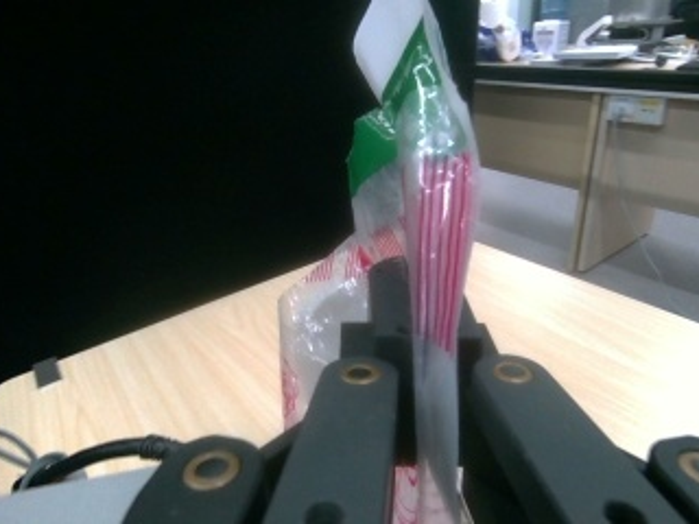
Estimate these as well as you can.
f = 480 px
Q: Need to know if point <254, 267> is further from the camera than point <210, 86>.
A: Yes
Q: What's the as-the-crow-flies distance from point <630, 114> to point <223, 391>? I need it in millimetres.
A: About 1596 mm
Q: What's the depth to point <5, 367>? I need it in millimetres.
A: About 864 mm
